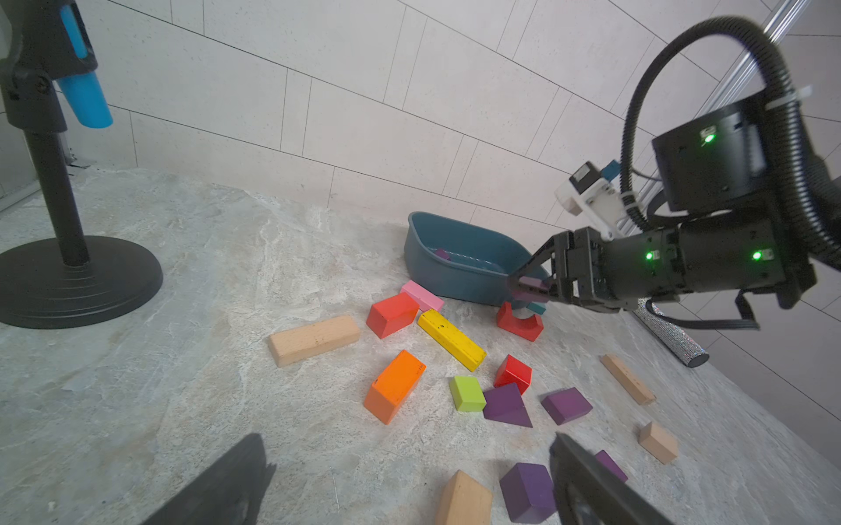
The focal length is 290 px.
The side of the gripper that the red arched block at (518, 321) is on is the right.
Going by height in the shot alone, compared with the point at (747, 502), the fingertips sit higher.
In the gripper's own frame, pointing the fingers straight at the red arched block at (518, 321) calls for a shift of 17 centimetres right and 19 centimetres down.
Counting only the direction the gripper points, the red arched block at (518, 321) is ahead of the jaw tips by 33 centimetres.
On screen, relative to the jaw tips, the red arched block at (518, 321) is higher.
